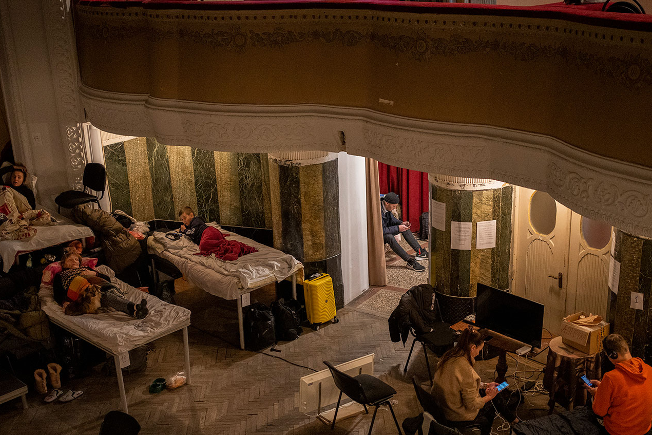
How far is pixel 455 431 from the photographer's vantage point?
20.0 ft

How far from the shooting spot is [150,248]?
10450 millimetres

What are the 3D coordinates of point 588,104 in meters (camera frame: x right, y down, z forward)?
(1.74, -0.75, 4.75)

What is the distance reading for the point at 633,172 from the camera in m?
4.57

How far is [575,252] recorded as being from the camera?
876cm

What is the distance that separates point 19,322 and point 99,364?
1207 millimetres

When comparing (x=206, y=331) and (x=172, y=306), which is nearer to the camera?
(x=172, y=306)

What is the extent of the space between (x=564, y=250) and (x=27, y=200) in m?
7.01

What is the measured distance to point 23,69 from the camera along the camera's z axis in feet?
31.9

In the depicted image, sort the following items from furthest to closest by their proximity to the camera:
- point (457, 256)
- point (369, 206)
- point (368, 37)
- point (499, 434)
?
point (369, 206)
point (457, 256)
point (499, 434)
point (368, 37)

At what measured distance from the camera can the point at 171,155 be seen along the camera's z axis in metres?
11.3

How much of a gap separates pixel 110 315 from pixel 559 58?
5.78 m

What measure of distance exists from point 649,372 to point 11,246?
23.9ft

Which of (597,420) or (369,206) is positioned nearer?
(597,420)

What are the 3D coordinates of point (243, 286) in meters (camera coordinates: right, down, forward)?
(-1.07, 0.90, 9.26)

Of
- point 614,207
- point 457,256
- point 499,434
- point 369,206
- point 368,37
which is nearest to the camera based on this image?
point 614,207

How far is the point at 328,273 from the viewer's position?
1032 centimetres

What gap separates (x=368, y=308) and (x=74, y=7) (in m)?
5.68

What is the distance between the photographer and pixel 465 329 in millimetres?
6590

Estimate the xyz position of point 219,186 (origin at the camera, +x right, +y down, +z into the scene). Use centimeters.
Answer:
(-166, -48, 1116)

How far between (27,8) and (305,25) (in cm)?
508

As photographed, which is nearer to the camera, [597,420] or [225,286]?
[597,420]

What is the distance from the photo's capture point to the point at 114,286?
28.4ft
